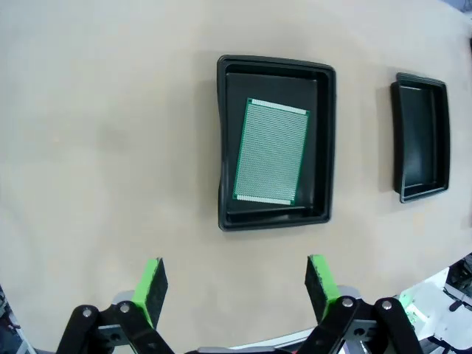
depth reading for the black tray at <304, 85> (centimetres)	30.7
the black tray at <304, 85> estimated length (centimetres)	18.9
